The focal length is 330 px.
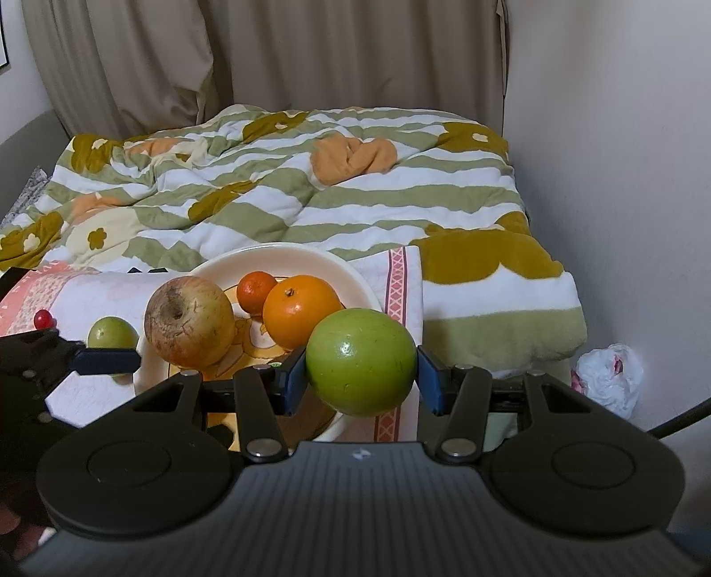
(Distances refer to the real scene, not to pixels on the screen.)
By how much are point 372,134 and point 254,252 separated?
2.530 ft

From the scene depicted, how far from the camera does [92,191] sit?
0.82 m

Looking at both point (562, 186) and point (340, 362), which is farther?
point (562, 186)

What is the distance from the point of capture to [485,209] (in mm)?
631

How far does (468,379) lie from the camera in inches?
3.52

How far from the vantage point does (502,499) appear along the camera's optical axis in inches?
1.62

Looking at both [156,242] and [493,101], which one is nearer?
[156,242]

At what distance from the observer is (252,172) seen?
81.4cm

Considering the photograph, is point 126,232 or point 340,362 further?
point 126,232

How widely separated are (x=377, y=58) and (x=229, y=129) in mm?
611

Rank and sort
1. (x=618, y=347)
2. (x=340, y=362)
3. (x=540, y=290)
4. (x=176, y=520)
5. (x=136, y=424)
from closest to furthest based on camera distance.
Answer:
(x=176, y=520)
(x=136, y=424)
(x=340, y=362)
(x=540, y=290)
(x=618, y=347)

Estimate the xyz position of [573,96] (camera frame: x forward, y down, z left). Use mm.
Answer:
(574, -411, -497)

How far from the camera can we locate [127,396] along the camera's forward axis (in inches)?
8.91

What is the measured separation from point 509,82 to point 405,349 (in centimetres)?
118.5

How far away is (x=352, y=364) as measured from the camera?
0.12 metres

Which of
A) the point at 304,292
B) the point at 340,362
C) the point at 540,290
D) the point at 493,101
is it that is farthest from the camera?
the point at 493,101

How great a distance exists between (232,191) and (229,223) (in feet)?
0.51

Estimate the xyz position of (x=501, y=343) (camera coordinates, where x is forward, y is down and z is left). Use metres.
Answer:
(0.374, 0.087, -0.173)

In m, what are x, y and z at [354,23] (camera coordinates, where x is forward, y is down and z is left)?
(0.967, -0.913, 0.021)

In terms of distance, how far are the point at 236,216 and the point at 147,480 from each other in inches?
25.03

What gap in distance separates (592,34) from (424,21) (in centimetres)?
73.0

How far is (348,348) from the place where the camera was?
0.385 feet

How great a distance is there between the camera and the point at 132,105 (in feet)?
3.52
